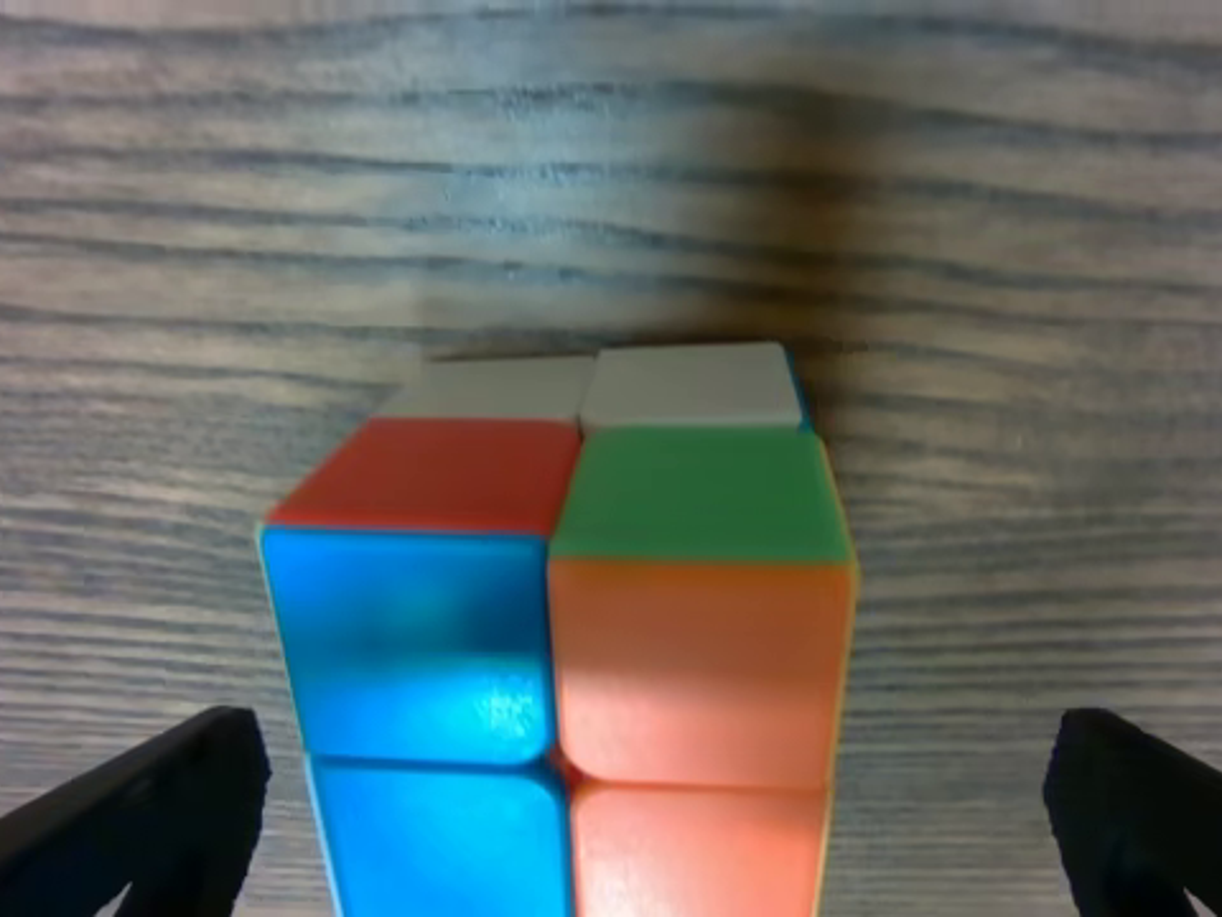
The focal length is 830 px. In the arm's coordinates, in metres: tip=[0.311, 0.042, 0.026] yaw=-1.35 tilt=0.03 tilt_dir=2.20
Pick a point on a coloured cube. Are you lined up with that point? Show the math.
Coloured cube: pixel (444, 839)
Where the gripper would land: (642, 758)
Gap right in the image ≈ -0.019 m
Gap up in the image ≈ 0.004 m
Image right, in the arm's axes = (cos(yaw), sin(yaw)) = (cos(-1.35), sin(-1.35)) = (0.219, -0.976)
Image up, in the arm's axes = (-sin(yaw), cos(yaw)) = (0.976, 0.219)
Move = gap right · image right + gap up · image up = -0.019 · (0.219, -0.976) + 0.004 · (0.976, 0.219) = (0.000, 0.019) m
Goal = tip + move = (0.311, 0.042) + (0.000, 0.019) = (0.311, 0.061) m
Length of the move = √(0.000² + 0.019²) = 0.019 m
Lined up (within 0.02 m)? 0.019 < 0.02, so yes
